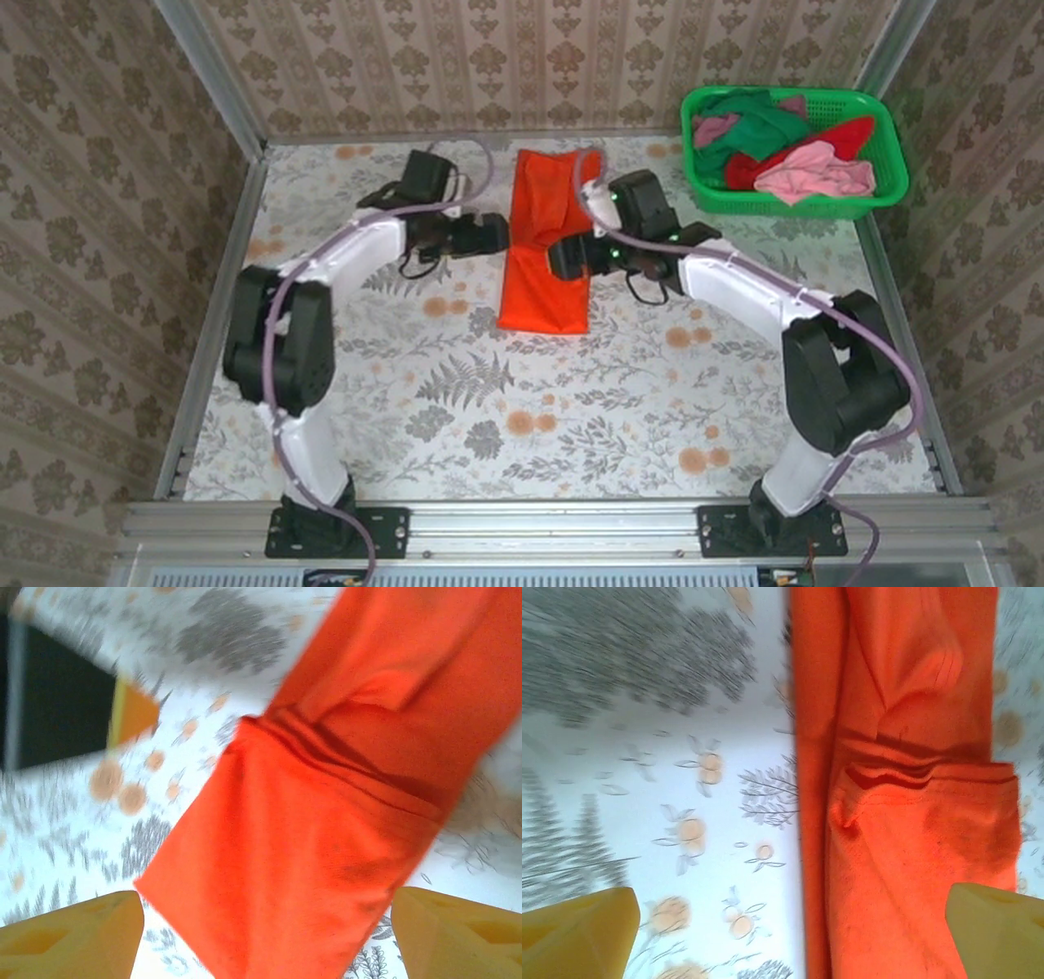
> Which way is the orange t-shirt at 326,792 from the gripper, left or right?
right
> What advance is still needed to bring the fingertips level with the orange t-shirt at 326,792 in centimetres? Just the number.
11.5
